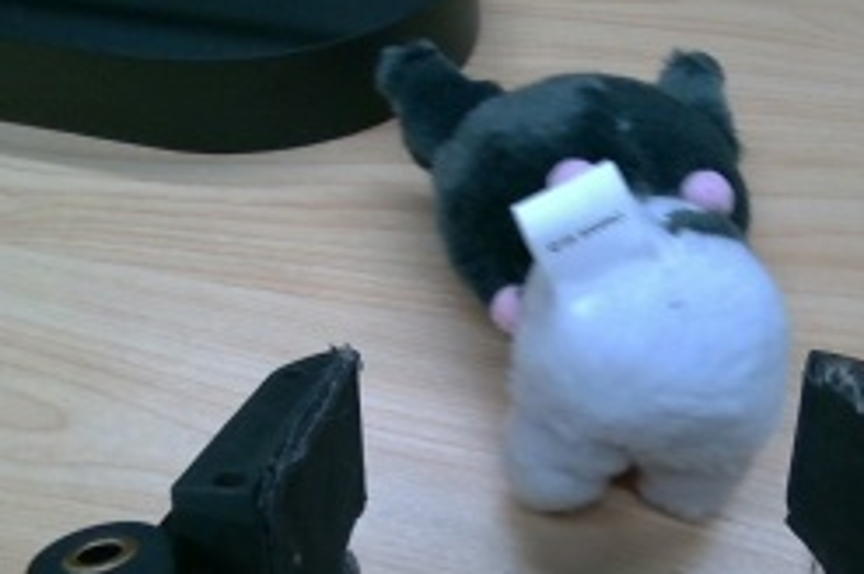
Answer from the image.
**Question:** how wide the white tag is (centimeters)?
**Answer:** 1.8 cm

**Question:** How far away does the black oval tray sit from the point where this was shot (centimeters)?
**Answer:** 26.2 cm

